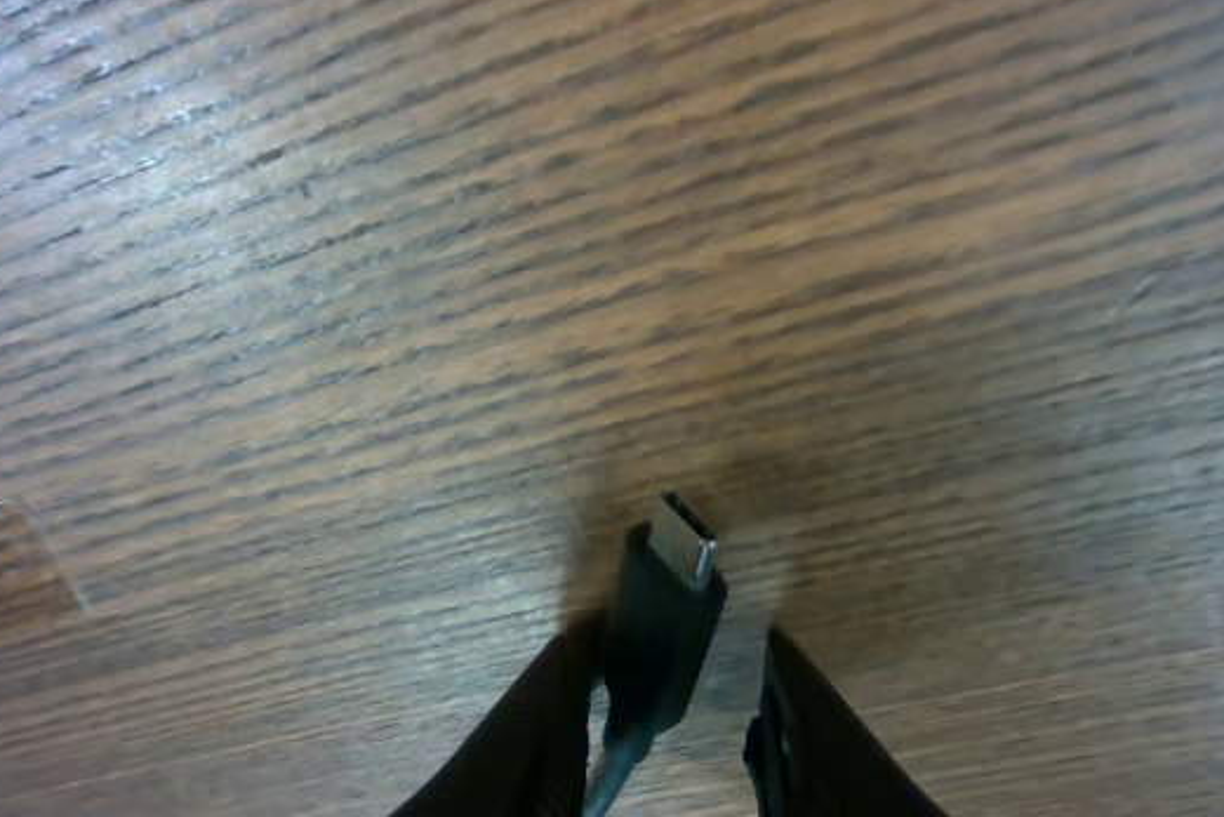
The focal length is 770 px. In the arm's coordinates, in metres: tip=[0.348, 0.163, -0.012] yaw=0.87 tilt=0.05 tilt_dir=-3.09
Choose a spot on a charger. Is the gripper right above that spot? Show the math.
Charger: pixel (667, 610)
Spot straight below the gripper: (671, 671)
Offset right in the picture ≈ 0.000 m
Offset up in the picture ≈ 0.013 m
Picture right, in the arm's axes = (cos(yaw), sin(yaw)) = (cos(0.87), sin(0.87)) = (0.645, 0.764)
Picture up, in the arm's axes = (-sin(yaw), cos(yaw)) = (-0.764, 0.645)
Move = offset right × picture right + offset up × picture up = 0.000 × (0.645, 0.764) + 0.013 × (-0.764, 0.645) = (-0.010, 0.008) m
Target = tip + move = (0.348, 0.163) + (-0.010, 0.008) = (0.338, 0.171) m
Distance to move = √((-0.010)² + 0.008²) = 0.013 m
Lined up (within 0.02 m)? 0.013 < 0.02, so yes
